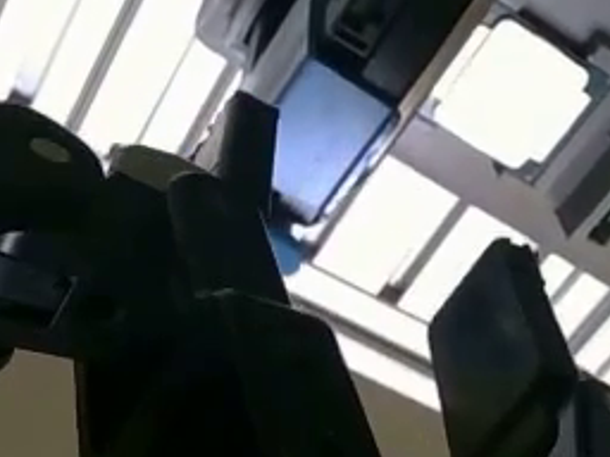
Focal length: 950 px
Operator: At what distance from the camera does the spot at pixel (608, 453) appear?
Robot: approximately 10.7 cm
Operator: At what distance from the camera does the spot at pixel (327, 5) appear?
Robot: approximately 17.1 cm
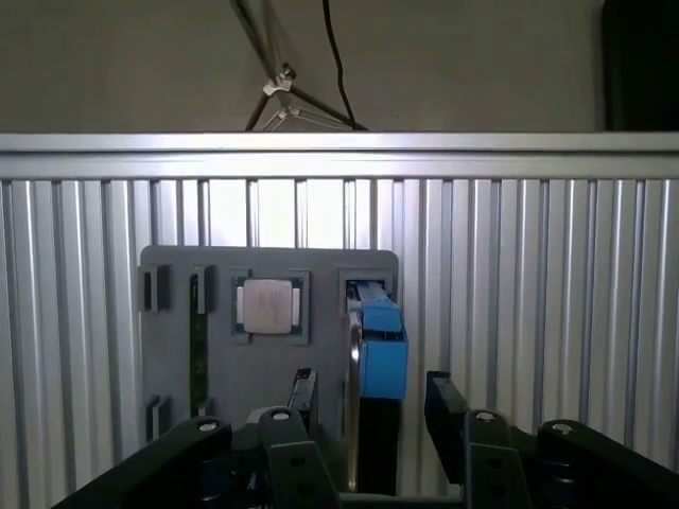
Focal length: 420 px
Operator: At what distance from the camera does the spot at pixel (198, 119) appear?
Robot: approximately 111.6 cm
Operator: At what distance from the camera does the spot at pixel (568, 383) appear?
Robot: approximately 34.8 cm
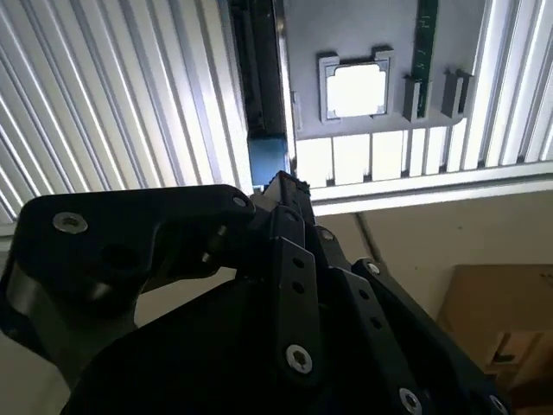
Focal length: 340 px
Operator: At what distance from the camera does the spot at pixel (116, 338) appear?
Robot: approximately 6.7 cm
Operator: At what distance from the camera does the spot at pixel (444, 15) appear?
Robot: approximately 27.1 cm
